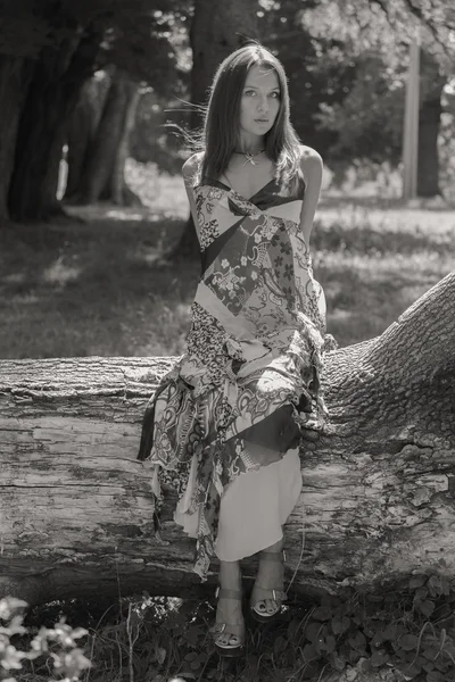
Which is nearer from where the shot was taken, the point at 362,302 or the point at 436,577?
the point at 436,577

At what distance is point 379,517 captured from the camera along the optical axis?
12.5 ft

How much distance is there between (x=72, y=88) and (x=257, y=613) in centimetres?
1330

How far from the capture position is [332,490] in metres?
3.83

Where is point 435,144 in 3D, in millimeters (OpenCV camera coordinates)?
(6388, -6038, 32344)

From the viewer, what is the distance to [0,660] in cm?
272

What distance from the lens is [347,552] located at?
3861mm

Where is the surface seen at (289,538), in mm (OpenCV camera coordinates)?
(228, 726, 3867)

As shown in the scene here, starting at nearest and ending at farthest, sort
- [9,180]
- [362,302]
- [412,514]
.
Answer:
[412,514] → [362,302] → [9,180]

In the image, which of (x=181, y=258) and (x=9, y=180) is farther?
(x=9, y=180)

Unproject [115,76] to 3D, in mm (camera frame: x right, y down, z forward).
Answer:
(-1839, -4340, 17250)

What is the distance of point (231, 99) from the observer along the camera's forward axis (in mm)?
4156

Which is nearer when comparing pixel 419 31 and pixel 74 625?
pixel 74 625

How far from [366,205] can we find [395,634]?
62.2ft

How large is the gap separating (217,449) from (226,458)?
7 cm

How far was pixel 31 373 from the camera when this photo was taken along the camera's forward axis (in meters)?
4.30

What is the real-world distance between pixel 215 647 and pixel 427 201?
73.4 feet

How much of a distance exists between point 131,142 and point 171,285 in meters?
33.9

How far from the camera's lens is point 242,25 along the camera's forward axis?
1017 cm

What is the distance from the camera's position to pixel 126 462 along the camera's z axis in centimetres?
394

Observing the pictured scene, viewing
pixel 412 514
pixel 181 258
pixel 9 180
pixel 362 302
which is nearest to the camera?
pixel 412 514

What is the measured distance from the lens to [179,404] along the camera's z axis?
385cm

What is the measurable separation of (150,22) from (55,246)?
11.6 feet
